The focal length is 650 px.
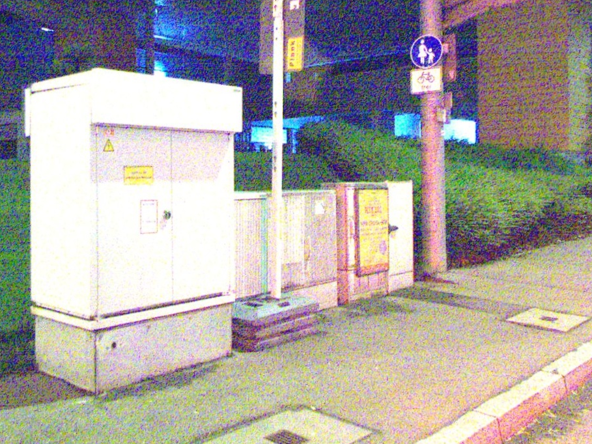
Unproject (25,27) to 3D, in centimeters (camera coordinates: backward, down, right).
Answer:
(-4948, -1542, -2221)

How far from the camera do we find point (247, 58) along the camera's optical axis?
2268 inches

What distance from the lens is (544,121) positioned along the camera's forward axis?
26.6 metres

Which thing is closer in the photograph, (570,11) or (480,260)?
(480,260)

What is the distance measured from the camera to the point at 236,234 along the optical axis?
4.78m

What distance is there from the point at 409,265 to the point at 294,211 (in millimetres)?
2265

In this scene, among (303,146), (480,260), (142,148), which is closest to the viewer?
(142,148)

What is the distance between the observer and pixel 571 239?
13265mm

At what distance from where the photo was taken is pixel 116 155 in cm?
384

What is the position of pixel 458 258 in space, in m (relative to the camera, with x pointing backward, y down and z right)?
(-9.67, 0.46, 2.18)

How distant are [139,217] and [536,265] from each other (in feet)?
22.7

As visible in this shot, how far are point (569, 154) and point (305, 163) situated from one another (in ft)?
43.7

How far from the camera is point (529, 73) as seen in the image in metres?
26.7

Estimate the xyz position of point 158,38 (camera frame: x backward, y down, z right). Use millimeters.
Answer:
(-47925, -13541, -10436)

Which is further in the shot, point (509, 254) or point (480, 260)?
point (509, 254)

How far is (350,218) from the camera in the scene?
22.3 ft

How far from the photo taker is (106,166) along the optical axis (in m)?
3.80

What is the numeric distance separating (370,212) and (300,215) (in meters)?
1.24

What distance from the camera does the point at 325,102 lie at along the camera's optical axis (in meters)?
49.0

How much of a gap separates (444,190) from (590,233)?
5.71 meters

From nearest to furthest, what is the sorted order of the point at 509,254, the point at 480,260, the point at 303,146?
the point at 480,260
the point at 509,254
the point at 303,146

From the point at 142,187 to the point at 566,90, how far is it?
982 inches

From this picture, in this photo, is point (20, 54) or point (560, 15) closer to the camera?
point (560, 15)
